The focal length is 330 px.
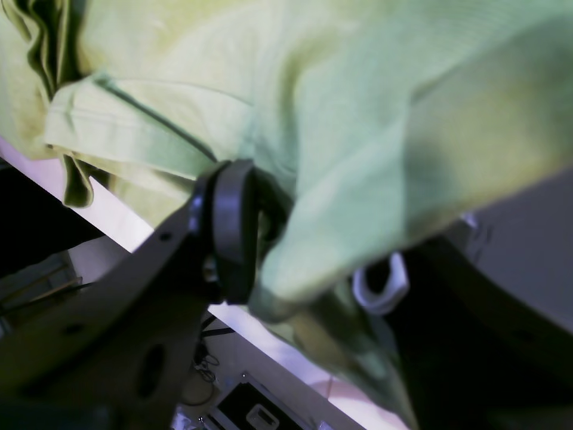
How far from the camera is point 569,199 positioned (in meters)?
0.08

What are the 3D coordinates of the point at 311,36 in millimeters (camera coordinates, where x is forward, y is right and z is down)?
(88, 7, -48)

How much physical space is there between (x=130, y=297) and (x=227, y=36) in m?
0.09

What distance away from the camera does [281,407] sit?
1517 millimetres

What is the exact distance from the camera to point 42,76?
0.584 ft

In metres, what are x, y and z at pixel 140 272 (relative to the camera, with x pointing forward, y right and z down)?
(0.072, -0.032, 0.012)

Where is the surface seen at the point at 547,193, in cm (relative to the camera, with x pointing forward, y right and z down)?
(8.2, 6.7, -0.5)

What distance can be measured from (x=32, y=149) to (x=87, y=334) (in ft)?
0.74

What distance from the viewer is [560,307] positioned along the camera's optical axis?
3.51 inches

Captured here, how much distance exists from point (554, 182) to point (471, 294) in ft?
0.14

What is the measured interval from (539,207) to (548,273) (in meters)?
0.02

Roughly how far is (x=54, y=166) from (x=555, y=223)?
0.37 metres

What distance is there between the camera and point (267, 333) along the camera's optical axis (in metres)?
0.18

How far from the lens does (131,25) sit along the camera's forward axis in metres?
0.13

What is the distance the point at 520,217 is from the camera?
3.44 inches

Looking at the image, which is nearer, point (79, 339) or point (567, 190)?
point (79, 339)

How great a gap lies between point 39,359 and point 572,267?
0.389ft

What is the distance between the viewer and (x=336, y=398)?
0.555ft

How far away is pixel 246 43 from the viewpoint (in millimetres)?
104
